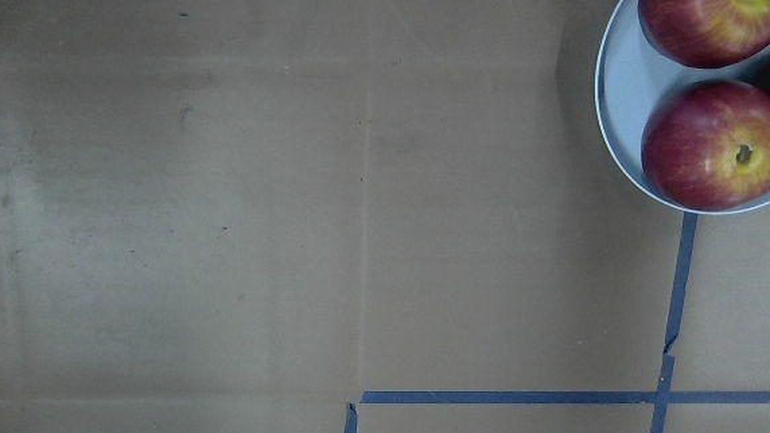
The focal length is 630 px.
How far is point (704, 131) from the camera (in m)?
0.36
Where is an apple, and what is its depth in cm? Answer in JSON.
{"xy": [706, 143], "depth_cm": 36.3}
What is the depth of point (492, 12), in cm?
40.6
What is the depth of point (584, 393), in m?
0.47
